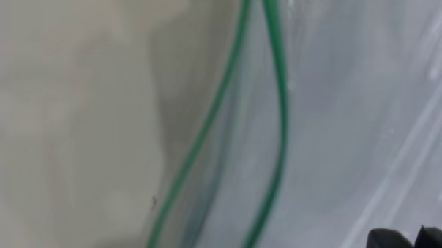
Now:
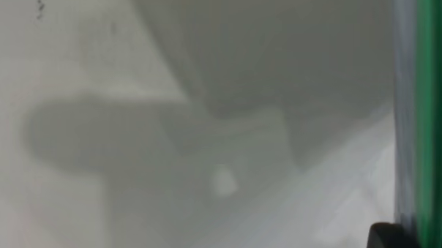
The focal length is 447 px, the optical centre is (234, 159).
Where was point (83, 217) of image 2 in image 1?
out of view
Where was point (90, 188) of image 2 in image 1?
out of view
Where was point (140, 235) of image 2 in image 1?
out of view
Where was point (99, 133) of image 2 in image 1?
out of view
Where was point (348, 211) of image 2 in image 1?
out of view
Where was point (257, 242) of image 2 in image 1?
out of view
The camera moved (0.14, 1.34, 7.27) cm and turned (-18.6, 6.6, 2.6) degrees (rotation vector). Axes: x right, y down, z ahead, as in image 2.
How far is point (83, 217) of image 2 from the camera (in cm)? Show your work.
In image 1: out of view, so can't triangulate
Depth by eye ≈ 19.4 cm
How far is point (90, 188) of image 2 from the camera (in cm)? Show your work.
In image 1: out of view, so can't triangulate
Depth by eye ≈ 19.3 cm
